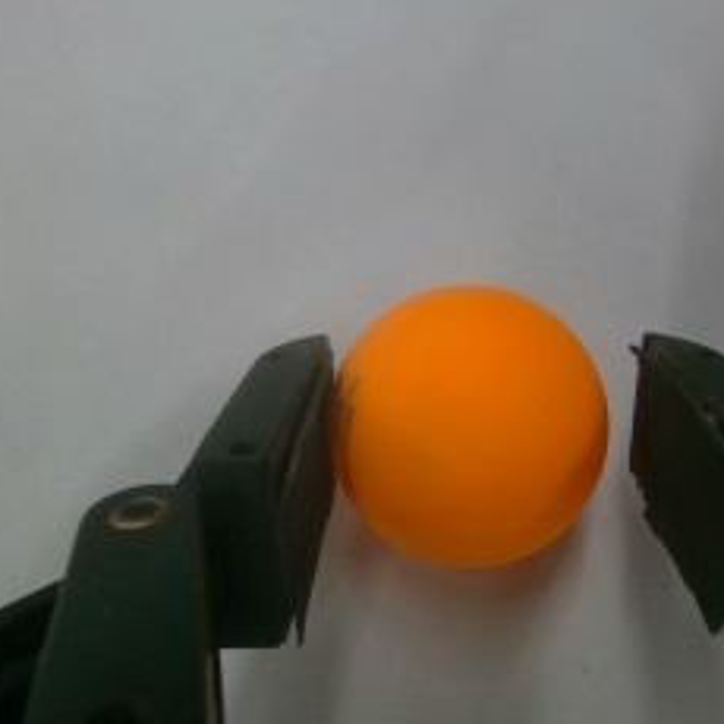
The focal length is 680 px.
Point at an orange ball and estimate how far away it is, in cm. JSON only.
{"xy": [470, 410], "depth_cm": 7.1}
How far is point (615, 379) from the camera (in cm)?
13.2
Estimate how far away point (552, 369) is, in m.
0.08
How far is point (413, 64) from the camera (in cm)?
17.5
